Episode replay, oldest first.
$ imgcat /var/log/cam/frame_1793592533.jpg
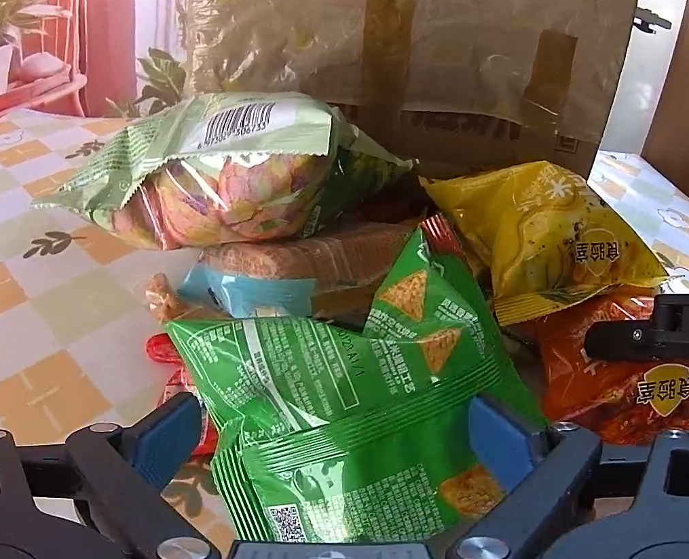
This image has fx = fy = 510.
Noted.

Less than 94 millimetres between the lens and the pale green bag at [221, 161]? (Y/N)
N

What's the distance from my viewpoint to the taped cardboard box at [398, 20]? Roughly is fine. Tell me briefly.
Its depth is about 274 millimetres.

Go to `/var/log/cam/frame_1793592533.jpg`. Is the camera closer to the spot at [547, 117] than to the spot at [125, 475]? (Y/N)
N

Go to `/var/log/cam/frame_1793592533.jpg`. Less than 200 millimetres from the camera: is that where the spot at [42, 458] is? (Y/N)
Y

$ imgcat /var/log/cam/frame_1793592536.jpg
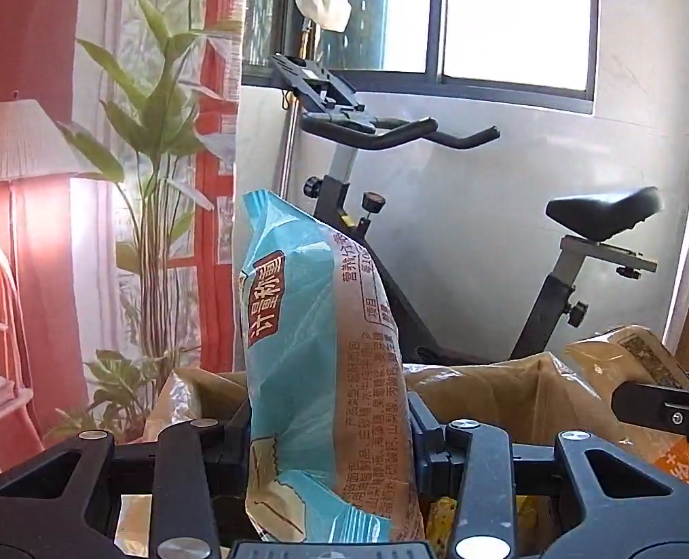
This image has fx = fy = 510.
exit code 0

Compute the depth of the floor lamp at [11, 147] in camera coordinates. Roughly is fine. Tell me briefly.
Roughly 610 millimetres from the viewpoint.

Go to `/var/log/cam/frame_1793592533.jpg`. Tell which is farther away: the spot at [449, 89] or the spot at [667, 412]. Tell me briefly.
The spot at [449, 89] sits farther back.

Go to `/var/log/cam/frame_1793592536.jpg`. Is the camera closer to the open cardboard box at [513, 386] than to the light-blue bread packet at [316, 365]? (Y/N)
N

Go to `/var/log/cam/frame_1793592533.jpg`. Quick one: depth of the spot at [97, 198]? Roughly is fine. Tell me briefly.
Somewhere near 206 millimetres.

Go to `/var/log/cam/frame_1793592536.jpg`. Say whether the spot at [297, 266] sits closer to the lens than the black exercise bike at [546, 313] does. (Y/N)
Y

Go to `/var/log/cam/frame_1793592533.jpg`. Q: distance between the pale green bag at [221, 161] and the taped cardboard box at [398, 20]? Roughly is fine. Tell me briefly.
I'd say 158 millimetres.

